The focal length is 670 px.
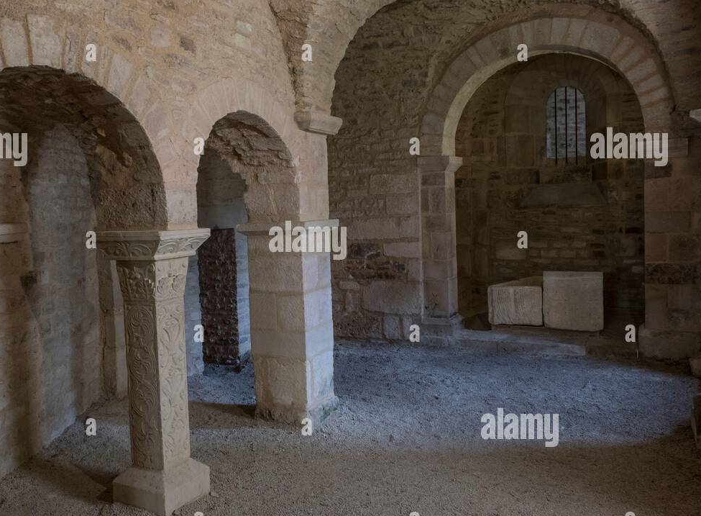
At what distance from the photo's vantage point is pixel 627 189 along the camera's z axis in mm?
9199

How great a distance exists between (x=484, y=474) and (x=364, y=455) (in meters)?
0.76

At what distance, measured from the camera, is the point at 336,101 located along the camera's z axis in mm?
7549

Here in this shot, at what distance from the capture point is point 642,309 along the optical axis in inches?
349

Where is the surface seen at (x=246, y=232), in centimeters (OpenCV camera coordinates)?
(-76, -19, 489)

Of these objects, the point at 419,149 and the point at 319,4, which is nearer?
the point at 319,4

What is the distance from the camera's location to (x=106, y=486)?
3.84 m

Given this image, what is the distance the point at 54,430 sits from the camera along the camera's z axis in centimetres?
462

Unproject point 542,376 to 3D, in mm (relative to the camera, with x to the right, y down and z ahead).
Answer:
(1719, 1062, 6146)

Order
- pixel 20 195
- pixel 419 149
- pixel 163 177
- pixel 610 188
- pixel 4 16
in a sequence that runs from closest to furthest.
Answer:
pixel 4 16 < pixel 163 177 < pixel 20 195 < pixel 419 149 < pixel 610 188

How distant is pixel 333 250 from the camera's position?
775cm

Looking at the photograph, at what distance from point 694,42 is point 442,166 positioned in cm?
253

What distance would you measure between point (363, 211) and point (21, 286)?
166 inches

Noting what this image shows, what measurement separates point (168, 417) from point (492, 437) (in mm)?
2250

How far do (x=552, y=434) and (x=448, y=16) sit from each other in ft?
14.0

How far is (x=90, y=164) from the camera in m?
3.63

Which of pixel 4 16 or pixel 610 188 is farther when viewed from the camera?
pixel 610 188

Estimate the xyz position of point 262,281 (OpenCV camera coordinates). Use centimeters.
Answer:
(-66, 17, 500)

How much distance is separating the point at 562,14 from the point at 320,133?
3013 mm

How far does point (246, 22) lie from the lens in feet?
13.9

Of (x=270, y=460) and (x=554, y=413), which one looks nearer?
(x=270, y=460)

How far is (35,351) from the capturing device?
4.40 meters

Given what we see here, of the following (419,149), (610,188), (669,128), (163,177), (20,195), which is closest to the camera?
(163,177)
